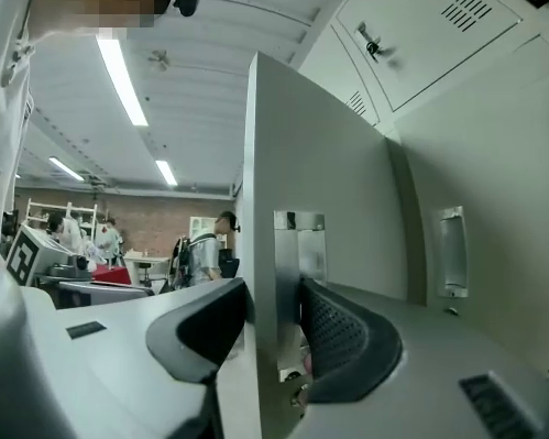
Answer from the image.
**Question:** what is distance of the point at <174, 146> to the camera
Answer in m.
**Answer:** Estimated at 2.549 meters.

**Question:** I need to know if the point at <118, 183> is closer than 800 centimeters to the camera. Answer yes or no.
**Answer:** yes

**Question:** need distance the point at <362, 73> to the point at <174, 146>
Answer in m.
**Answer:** That's roughly 3.205 meters.

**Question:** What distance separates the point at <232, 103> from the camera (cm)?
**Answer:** The camera is 177.1 centimeters from the point at <232, 103>.

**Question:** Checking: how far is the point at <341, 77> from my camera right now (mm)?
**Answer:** The point at <341, 77> sits about 306 millimeters away.

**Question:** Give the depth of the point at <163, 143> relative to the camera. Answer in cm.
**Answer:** The depth is 240.5 centimeters.

